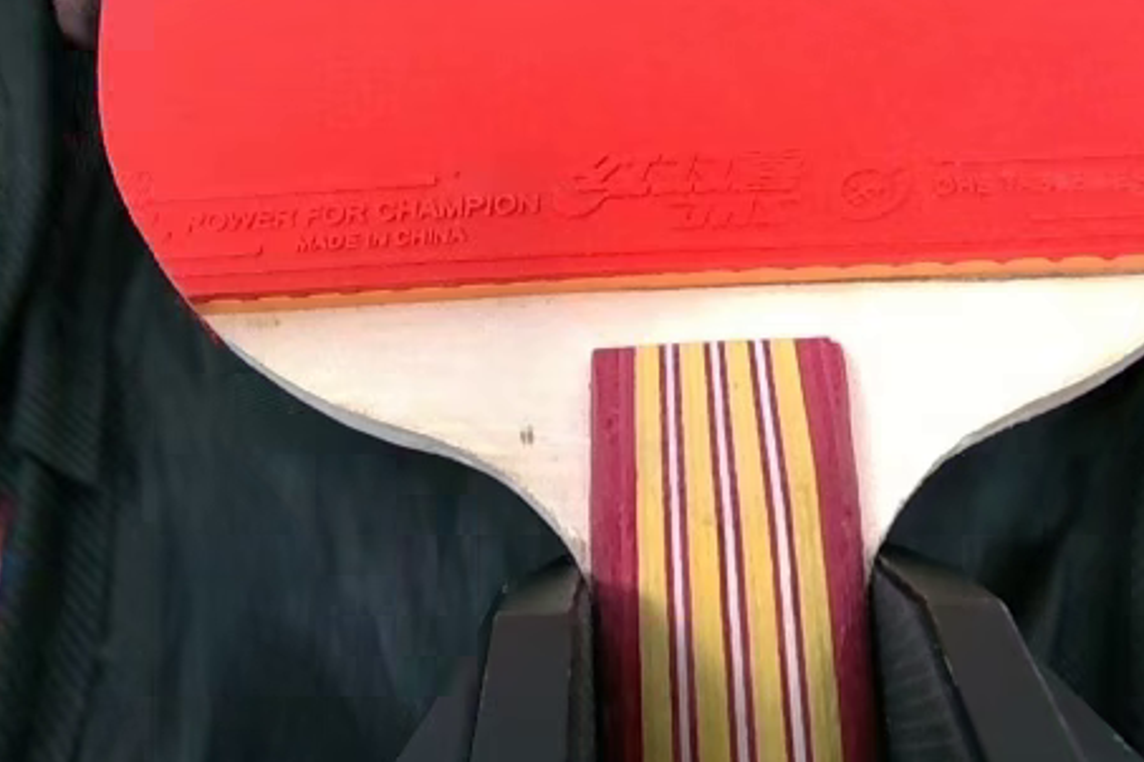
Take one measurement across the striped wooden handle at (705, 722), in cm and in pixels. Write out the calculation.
Actual size ≈ 2.2 cm
Endpoints: (607, 727), (872, 714)
Size in pixels = sqrt((872 - 607)^2 + (727 - 714)^2) = 265 px
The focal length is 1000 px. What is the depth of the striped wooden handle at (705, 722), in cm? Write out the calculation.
Distance from the camera = focal length * actual size / size in pixels = 1000 * 2.2 / 265 = 8.3 cm
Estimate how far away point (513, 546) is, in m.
0.108
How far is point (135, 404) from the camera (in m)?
0.131
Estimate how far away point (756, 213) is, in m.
0.108
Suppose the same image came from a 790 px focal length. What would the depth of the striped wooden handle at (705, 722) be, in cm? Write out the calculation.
Distance from the camera = focal length * actual size / size in pixels = 790 * 2.2 / 265 = 6.6 cm
